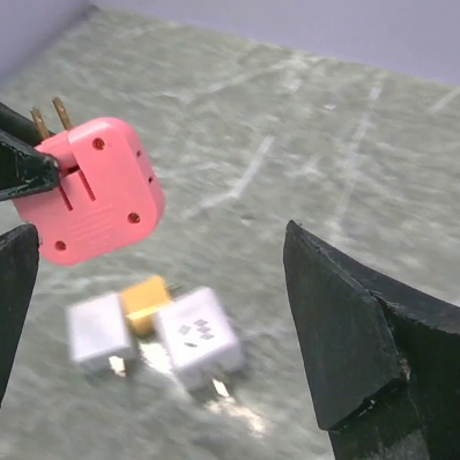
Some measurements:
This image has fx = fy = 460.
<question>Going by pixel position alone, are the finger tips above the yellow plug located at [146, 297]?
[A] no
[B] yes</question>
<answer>[B]</answer>
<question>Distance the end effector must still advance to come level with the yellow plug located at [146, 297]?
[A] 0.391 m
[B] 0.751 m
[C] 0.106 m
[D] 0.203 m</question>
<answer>[C]</answer>
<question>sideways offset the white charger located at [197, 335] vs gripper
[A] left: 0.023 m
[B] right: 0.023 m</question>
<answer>[B]</answer>
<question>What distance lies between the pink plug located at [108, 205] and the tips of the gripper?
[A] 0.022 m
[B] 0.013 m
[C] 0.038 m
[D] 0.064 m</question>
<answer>[D]</answer>
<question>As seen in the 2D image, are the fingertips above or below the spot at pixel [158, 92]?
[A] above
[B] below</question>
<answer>[B]</answer>
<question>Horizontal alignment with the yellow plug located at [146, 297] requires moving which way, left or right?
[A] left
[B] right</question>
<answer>[A]</answer>
